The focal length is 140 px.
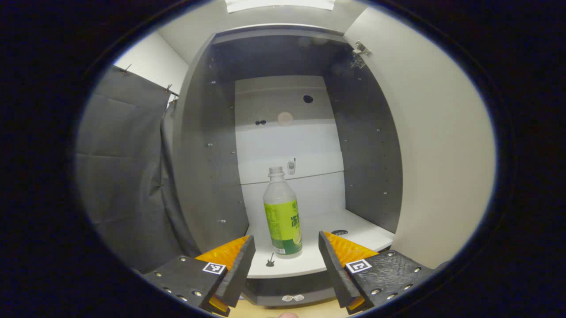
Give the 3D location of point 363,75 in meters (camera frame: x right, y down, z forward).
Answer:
(0.217, -0.258, 0.263)

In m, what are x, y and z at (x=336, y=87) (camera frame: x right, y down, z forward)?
(0.203, -0.308, 0.428)

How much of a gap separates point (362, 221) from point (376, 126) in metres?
0.325

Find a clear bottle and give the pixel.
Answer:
[282,211]

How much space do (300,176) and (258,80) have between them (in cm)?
48.0

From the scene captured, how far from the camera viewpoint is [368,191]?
0.351 meters

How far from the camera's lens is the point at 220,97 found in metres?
0.323

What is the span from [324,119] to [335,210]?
0.410 meters

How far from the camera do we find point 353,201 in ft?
1.448

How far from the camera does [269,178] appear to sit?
0.485 meters

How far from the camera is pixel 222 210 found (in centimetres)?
27.0

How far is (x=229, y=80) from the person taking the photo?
1.320 feet

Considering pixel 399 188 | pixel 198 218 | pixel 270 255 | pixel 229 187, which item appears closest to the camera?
pixel 198 218

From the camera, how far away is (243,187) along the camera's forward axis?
0.478 m

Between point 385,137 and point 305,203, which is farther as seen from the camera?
point 305,203

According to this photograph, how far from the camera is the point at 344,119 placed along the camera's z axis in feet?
1.442

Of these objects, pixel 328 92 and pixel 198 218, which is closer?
pixel 198 218

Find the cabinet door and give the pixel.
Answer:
[441, 145]

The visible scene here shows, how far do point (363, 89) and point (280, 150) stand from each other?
1.156 ft
